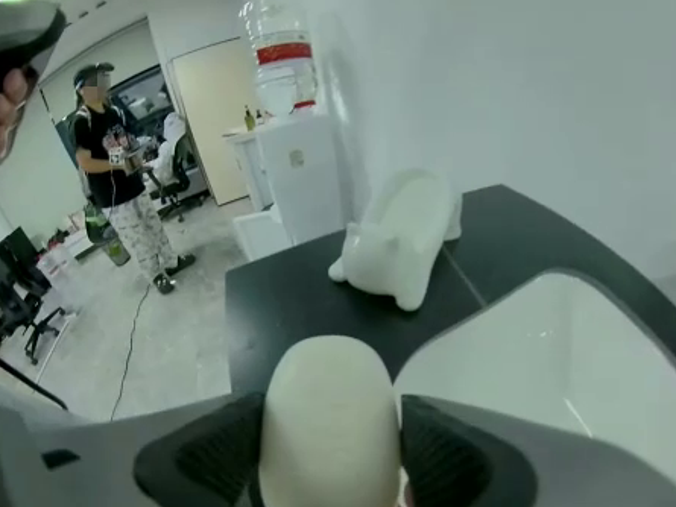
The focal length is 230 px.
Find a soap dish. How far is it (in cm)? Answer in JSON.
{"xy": [400, 249], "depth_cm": 17.2}
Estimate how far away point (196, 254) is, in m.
1.863
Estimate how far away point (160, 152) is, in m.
2.083
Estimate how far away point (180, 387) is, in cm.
100.8
